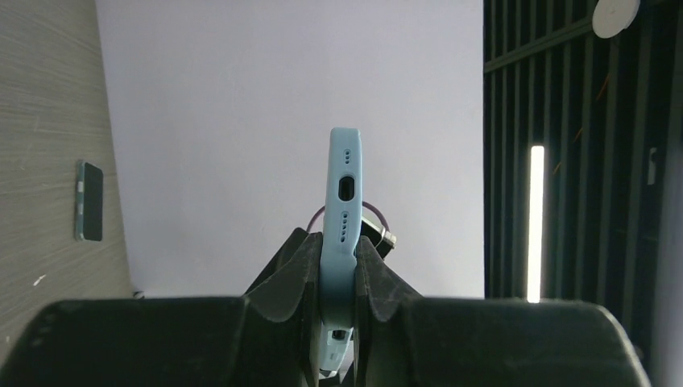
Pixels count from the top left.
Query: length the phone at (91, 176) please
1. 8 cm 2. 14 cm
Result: 2. 14 cm
